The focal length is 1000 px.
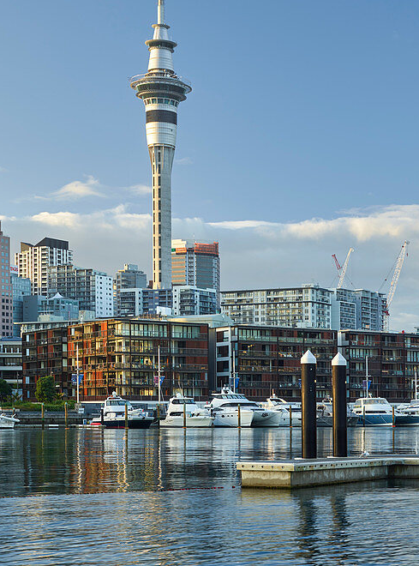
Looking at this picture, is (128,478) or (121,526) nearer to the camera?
(121,526)

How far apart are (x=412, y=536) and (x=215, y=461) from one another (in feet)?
146

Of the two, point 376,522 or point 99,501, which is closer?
point 376,522

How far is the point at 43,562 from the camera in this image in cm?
3236

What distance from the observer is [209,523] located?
4112cm

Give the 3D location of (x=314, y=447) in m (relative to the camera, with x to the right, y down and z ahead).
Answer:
(5.80, 9.09, 56.41)

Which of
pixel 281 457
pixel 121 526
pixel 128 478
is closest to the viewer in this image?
pixel 121 526

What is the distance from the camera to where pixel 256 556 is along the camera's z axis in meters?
33.2

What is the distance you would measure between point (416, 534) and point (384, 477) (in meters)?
21.2

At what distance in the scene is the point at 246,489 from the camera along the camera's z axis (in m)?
53.0

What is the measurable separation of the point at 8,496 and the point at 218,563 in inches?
953

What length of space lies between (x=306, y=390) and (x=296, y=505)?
9971 mm

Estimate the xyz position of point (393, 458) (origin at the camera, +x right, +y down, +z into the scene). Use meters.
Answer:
(10.75, 10.20, 59.35)

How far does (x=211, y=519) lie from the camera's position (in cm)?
4248

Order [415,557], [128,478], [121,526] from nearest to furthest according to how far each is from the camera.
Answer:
[415,557] → [121,526] → [128,478]

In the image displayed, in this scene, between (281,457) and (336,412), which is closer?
(336,412)

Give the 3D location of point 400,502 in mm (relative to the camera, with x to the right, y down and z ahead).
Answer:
(9011, 10342, 48110)

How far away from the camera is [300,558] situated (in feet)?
107

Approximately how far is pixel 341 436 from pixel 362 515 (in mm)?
16244

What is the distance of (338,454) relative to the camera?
5901cm

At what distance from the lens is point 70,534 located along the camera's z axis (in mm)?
38369

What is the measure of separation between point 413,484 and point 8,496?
73.8ft

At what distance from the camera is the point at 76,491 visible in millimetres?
56250
